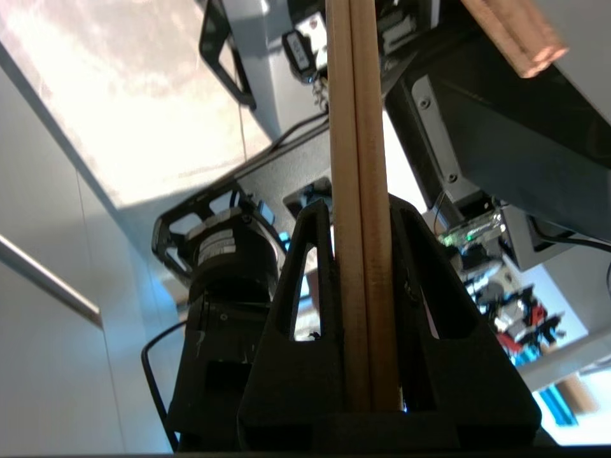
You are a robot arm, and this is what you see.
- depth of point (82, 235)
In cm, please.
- 78.0 cm
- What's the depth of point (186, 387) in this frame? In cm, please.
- 33.0 cm
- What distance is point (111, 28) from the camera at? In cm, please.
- 77.3 cm
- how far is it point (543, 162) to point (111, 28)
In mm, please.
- 789 mm
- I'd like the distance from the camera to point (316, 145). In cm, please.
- 39.6 cm
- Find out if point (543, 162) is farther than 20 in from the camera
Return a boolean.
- false
